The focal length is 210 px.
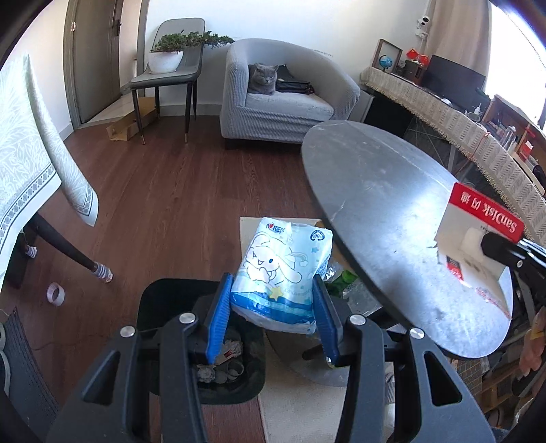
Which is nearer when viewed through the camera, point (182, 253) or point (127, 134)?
point (182, 253)

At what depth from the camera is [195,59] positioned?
3.221ft

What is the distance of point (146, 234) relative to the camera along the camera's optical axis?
0.707m

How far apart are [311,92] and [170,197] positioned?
1.000 m

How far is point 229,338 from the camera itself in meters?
0.526

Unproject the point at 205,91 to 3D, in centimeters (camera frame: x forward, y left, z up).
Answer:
(129.1, 49.4, 100.9)

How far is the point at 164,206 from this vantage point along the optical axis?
809 mm

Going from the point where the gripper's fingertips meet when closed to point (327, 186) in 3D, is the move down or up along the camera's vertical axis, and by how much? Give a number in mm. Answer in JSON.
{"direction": "up", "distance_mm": 74}

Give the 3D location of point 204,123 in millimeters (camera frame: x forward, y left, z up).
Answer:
(1335, 483, 736)

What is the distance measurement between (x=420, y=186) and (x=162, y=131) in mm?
1480

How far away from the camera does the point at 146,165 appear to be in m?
0.962

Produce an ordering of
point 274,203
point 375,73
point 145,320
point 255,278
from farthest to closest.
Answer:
point 375,73
point 274,203
point 145,320
point 255,278

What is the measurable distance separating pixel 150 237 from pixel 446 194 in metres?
0.895

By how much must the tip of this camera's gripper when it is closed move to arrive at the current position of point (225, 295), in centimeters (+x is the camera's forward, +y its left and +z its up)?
(-3.0, 2.3, -0.1)

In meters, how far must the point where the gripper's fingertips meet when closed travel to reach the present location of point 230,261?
0.604

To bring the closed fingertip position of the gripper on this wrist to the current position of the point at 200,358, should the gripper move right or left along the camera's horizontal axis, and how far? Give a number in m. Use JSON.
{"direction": "left", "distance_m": 0.025}

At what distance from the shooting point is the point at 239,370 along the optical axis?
474mm

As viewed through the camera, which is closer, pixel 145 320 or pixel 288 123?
pixel 145 320

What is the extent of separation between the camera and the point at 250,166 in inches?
42.55

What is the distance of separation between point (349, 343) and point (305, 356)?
0.435 metres

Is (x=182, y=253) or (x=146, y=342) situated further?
(x=182, y=253)

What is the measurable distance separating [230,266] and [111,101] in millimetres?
2461

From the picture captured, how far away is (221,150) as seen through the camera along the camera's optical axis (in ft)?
3.727

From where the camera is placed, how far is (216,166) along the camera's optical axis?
103.5cm

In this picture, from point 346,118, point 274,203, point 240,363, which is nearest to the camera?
point 240,363

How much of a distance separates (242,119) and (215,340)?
3.470ft

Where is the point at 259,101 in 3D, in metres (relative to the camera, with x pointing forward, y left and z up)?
(0.880, 0.057, 0.595)
